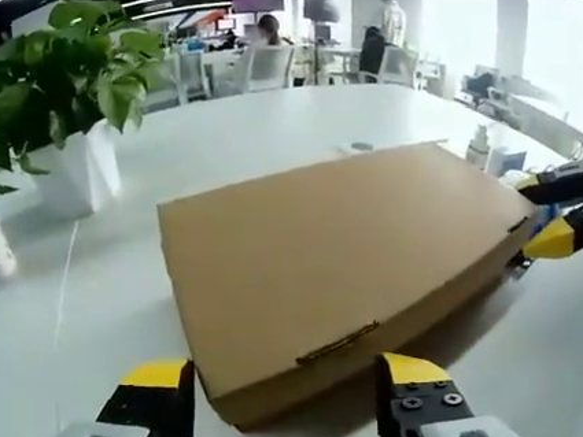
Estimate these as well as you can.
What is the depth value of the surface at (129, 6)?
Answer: 4.30 meters
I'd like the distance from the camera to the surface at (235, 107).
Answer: 0.77 meters
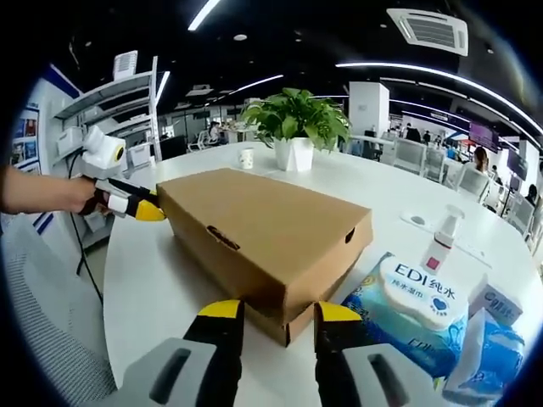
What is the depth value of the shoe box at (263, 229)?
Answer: 0.13 meters
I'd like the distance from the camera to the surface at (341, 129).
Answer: 0.52 meters
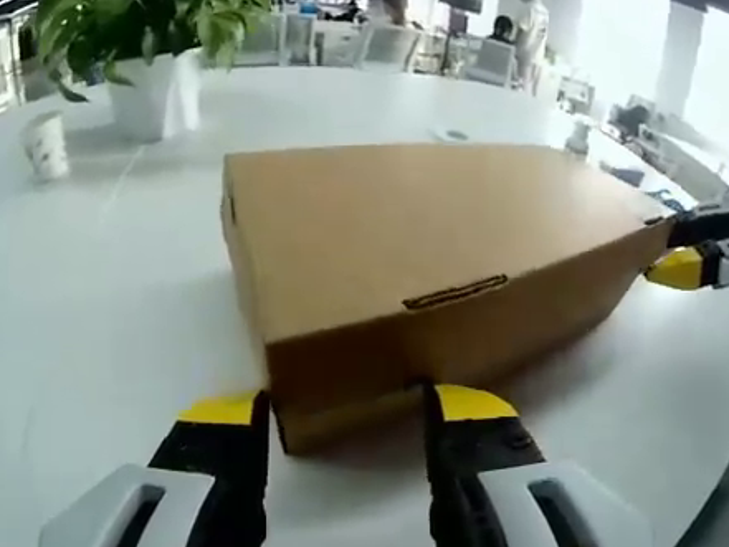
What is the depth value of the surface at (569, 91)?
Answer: 3.81 meters
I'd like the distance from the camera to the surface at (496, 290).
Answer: 0.11 meters
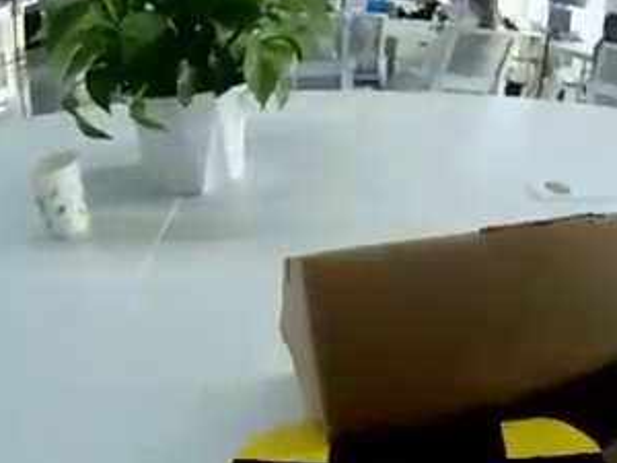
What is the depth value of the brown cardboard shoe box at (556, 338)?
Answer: 0.09 meters
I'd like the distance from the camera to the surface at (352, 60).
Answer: 2.71 meters
